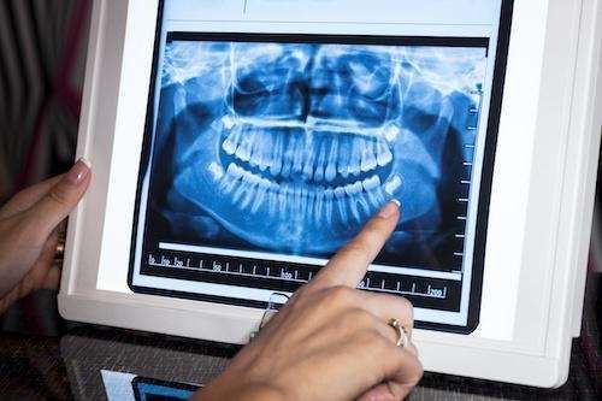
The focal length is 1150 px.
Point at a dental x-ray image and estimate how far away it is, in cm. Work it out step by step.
Position in the image: (314, 145)
Edge pixels: (153, 147), (473, 145)
Span in pixels = sqrt((473 - 153)^2 + (147 - 145)^2) = 320 px
Actual span: about 18.5 cm
Depth = focal length * actual span / span in pixels = 1150 * 18.5 / 320 = 66.5 cm
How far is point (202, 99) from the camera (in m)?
0.69
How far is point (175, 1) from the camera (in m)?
0.70
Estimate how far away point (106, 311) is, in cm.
70.6
